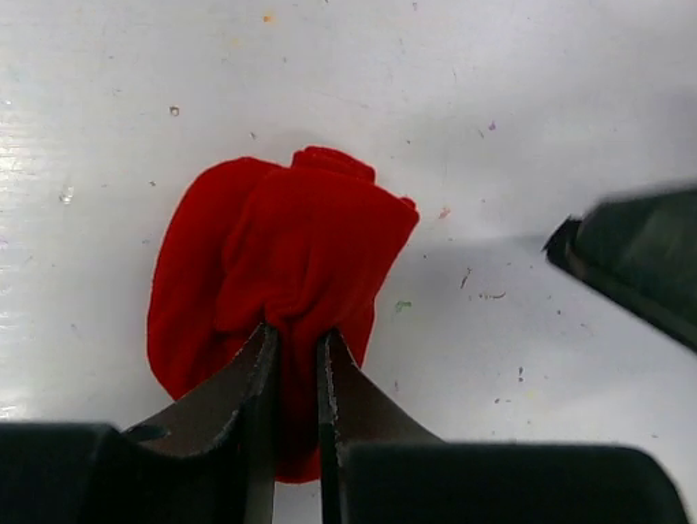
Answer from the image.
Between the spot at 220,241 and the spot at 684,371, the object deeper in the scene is the spot at 684,371.
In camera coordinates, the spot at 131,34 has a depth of 15.1 centimetres.
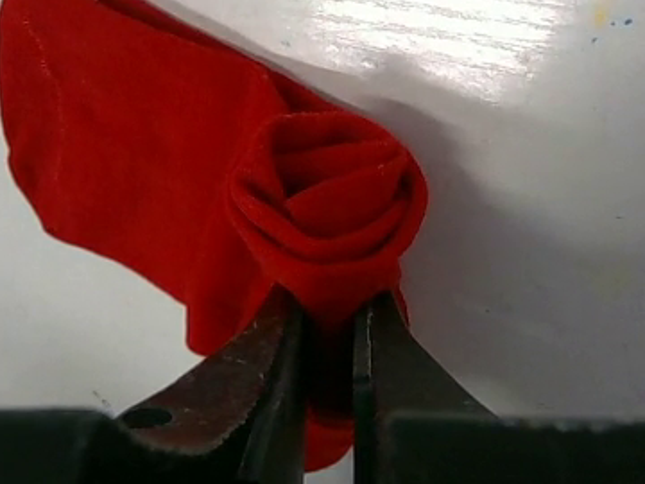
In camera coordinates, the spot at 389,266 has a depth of 12.9 centimetres.
